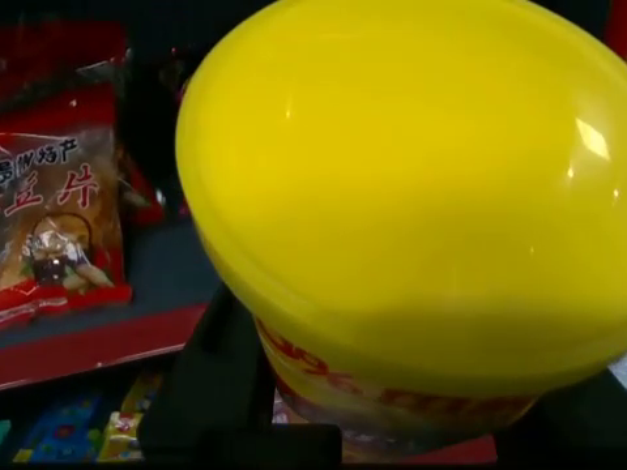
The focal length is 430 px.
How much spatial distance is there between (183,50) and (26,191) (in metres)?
0.260

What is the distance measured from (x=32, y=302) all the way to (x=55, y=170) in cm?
14.5

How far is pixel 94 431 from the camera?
2.674 feet

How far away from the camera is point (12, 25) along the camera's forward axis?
55.5 centimetres

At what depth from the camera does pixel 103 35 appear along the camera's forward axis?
56.1 centimetres

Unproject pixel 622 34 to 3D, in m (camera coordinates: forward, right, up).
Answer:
(0.492, 0.372, 0.242)

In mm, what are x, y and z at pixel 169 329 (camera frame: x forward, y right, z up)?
(416, -136, -91)

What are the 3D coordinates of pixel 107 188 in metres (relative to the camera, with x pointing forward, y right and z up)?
(0.495, -0.229, 0.052)

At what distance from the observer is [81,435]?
81.5cm

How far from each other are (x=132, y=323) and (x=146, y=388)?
0.502m

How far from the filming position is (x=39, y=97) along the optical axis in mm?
559

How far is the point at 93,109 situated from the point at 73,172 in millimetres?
89

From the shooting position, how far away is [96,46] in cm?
56.3

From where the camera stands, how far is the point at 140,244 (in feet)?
1.708

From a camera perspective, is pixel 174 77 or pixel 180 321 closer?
pixel 180 321

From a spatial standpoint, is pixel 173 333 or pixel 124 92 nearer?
pixel 173 333

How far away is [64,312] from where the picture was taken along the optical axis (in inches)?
17.64

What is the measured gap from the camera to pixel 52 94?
1.807 ft

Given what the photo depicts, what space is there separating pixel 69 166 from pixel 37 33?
205 millimetres
